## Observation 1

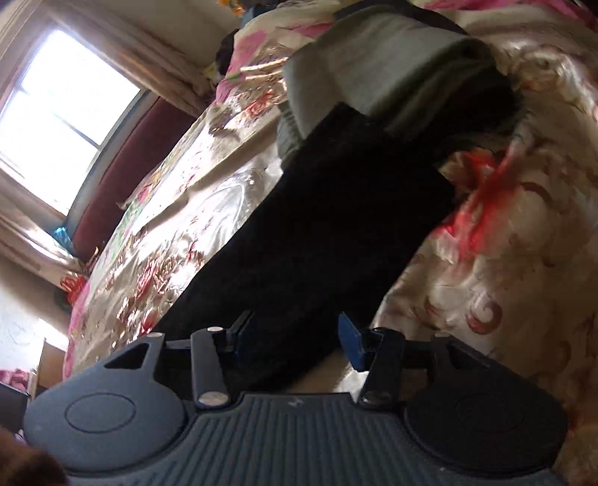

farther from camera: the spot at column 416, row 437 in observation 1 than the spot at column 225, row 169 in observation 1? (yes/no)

no

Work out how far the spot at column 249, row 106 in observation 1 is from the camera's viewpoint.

about 63.1 cm

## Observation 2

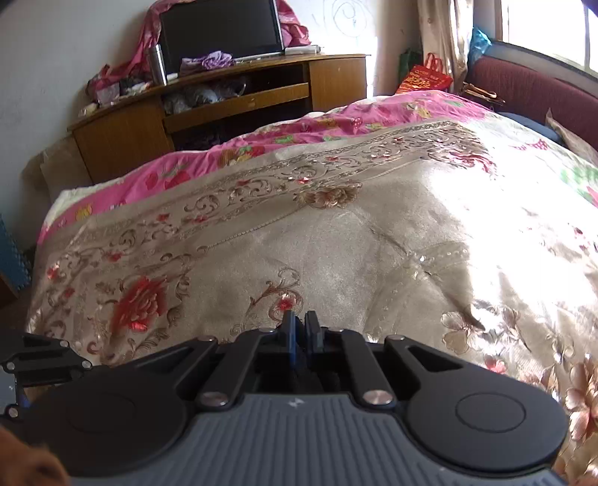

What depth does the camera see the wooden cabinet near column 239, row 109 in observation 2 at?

about 101.8 cm

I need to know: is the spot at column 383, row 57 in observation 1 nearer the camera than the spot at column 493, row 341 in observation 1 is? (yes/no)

no

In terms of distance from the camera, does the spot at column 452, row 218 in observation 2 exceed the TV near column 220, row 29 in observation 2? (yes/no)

no

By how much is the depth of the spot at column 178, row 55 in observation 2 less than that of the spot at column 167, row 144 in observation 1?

97.6 cm

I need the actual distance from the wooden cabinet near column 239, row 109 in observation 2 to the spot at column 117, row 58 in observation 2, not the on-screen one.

about 79.6 cm

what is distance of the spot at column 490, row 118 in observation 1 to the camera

about 16.1 cm

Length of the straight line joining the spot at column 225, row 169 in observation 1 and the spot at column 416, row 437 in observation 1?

about 53.4 cm

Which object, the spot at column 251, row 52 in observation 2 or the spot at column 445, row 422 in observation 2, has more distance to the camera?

the spot at column 251, row 52 in observation 2

